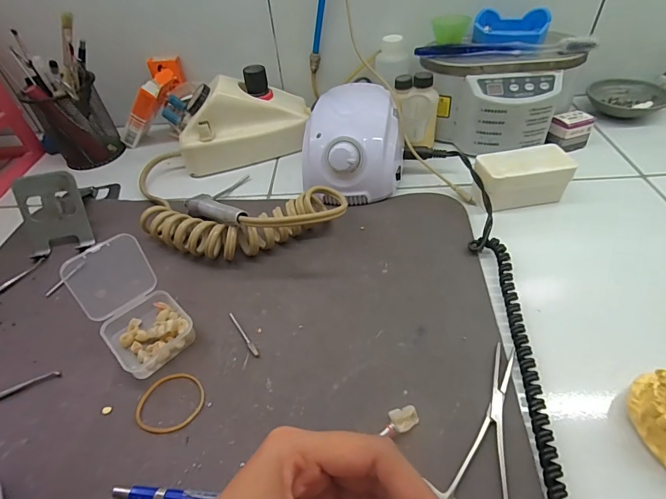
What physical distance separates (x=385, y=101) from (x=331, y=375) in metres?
0.289

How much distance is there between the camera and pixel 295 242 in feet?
1.209

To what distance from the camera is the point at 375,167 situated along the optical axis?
375mm

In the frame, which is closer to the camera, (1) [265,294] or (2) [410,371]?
(2) [410,371]

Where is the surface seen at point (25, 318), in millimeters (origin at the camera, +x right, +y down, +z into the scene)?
(-268, 61, 321)

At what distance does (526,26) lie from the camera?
1.470 feet

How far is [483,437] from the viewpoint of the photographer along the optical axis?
231 millimetres

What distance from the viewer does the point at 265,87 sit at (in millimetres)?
463

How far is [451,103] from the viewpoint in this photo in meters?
0.438

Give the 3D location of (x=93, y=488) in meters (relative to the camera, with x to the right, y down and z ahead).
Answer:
(-0.144, 0.144, 0.223)

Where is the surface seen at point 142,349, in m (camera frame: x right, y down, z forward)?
(-0.146, 0.077, 0.284)

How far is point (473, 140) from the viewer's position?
43.2 centimetres

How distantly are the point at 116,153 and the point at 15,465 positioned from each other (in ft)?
1.318

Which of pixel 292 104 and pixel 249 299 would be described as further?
pixel 292 104

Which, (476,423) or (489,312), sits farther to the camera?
(489,312)

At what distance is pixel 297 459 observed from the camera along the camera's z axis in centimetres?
15.5

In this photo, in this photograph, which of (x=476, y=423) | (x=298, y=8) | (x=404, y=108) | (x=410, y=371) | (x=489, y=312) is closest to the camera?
(x=476, y=423)

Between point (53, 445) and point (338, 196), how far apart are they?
28.7 centimetres

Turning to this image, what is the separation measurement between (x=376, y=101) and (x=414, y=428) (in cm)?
31.9

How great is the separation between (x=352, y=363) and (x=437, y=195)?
0.207 meters

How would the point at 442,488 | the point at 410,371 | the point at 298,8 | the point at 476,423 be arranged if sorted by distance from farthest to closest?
the point at 298,8 > the point at 410,371 > the point at 476,423 > the point at 442,488

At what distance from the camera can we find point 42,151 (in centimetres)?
52.8

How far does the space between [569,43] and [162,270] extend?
18.76 inches
